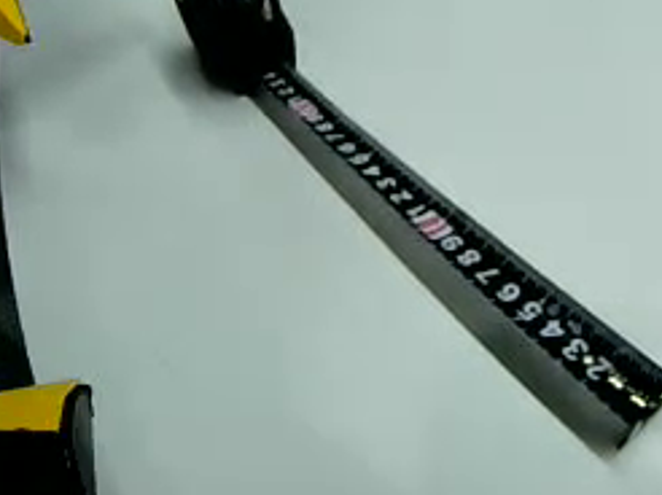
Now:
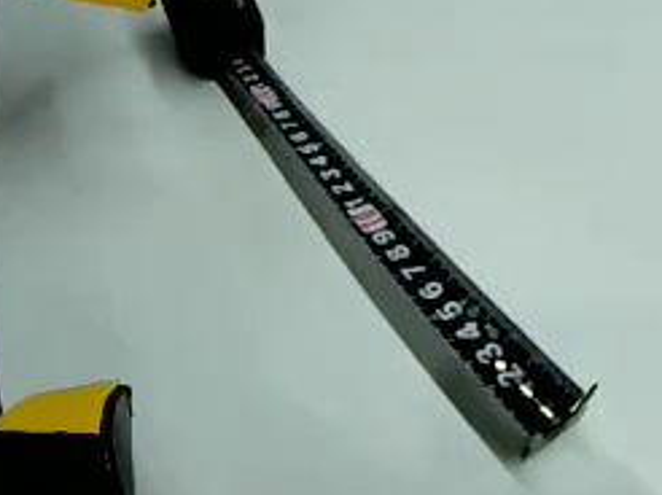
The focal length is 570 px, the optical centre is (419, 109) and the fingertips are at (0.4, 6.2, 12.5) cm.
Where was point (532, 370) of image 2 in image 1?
[619, 362]
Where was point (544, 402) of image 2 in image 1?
[633, 391]
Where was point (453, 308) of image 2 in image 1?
[533, 308]
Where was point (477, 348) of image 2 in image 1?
[563, 345]
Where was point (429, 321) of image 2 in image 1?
[512, 322]
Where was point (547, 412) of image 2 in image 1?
[638, 401]
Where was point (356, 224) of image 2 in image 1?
[422, 232]
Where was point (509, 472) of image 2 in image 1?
[602, 461]
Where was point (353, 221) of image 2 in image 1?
[419, 229]
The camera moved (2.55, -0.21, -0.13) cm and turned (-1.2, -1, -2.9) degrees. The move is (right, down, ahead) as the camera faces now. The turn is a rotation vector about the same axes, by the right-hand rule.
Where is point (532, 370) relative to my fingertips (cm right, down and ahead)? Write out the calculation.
Same point in image 1: (619, 362)
Lens distortion: too large to triangulate
Depth by eye ≈ 15.6 cm
Right of the camera ≈ 3.4 cm
Down from the camera ≈ 7.8 cm
From the fingertips = (right, down, depth) - fingertips = (3.4, 7.8, 15.6) - (0.4, 6.2, 12.5) = (3.0, 1.6, 3.1) cm
Between the fingers? no
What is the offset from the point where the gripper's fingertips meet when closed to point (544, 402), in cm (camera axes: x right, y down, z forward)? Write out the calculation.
Same point in image 1: (633, 391)
Lens distortion: too large to triangulate
Depth by eye ≈ 14.8 cm
Right of the camera ≈ 3.6 cm
Down from the camera ≈ 8.5 cm
From the fingertips = (right, down, depth) - fingertips = (3.6, 8.5, 14.8) - (0.4, 6.2, 12.5) = (3.2, 2.3, 2.3) cm
Between the fingers? no
